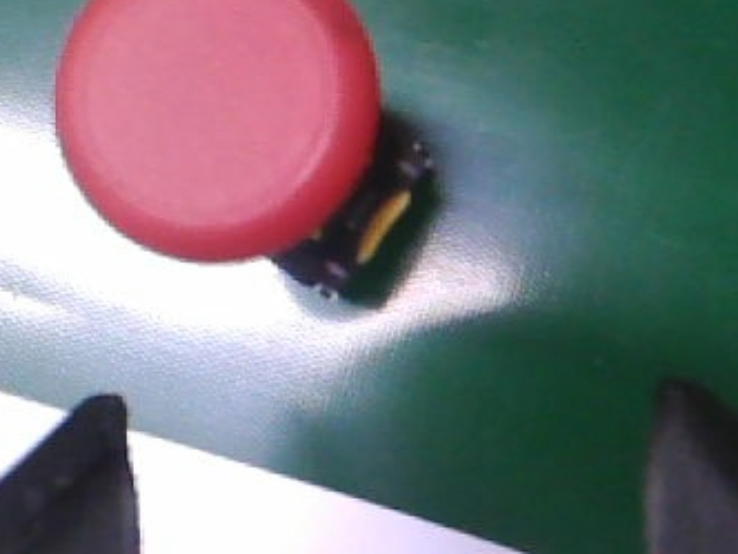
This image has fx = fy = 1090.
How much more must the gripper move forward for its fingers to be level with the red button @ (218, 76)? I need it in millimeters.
18mm
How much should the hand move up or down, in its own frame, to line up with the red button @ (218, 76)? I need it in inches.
1.5in up
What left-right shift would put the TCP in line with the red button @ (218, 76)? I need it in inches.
0.8in to the left
